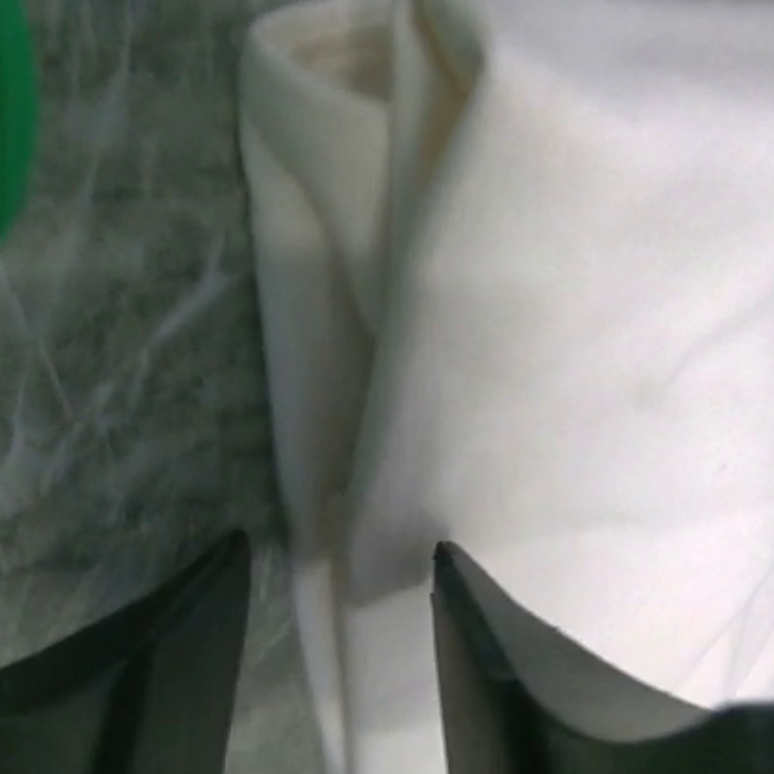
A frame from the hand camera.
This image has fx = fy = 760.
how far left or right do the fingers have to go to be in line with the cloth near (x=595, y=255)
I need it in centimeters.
right by 4.5
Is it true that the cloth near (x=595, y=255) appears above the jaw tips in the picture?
yes
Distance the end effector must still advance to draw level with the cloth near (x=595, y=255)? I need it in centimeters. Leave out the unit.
3.1
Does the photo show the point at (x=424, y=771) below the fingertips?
yes
